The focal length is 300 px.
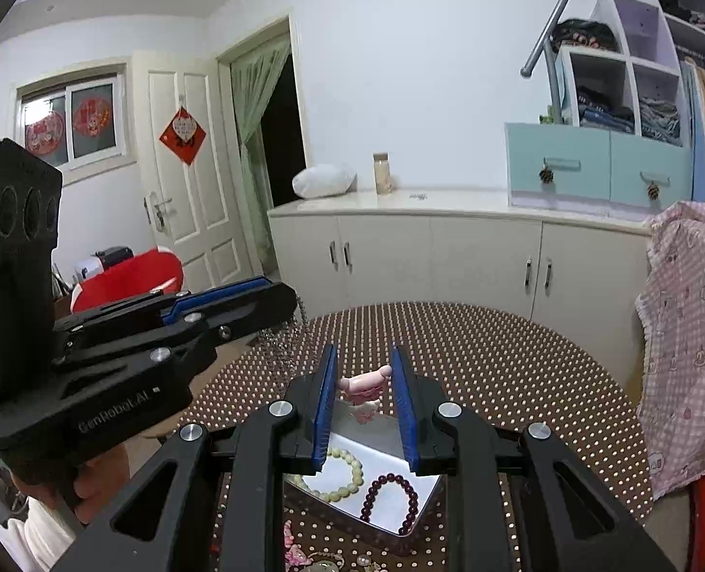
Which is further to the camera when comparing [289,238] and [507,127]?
[289,238]

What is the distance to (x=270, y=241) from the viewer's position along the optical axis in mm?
2517

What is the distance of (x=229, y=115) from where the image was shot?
6.232 ft

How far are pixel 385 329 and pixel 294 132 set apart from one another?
206.2 cm

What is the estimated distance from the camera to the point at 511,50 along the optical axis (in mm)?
831

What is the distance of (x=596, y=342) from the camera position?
0.773m

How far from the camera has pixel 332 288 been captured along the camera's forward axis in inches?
51.11

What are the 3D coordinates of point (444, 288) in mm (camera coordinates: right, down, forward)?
(325, 8, 1018)

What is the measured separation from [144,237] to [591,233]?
83.17 inches

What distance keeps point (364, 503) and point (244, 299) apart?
0.695 feet

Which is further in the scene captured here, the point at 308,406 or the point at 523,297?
the point at 523,297

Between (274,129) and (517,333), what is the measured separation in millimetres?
2341

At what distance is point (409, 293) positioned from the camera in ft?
3.635

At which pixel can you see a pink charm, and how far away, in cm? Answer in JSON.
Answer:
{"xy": [364, 384], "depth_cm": 12.2}

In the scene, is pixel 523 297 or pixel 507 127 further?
pixel 523 297

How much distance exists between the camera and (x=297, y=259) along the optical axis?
52.62 inches

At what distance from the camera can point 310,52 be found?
1.306 m

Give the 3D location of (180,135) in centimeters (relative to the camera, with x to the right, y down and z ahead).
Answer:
(-112.7, -96.7, 152.4)
